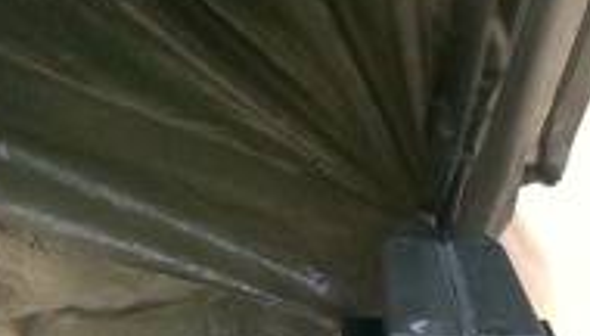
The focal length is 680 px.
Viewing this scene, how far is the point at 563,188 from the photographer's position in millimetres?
218

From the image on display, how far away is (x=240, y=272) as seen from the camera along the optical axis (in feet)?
0.422

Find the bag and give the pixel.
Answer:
[181, 91]

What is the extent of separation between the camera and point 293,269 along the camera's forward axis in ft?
0.417

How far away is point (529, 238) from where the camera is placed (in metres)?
0.210

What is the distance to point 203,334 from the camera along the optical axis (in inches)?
6.08

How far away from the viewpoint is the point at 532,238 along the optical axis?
209mm
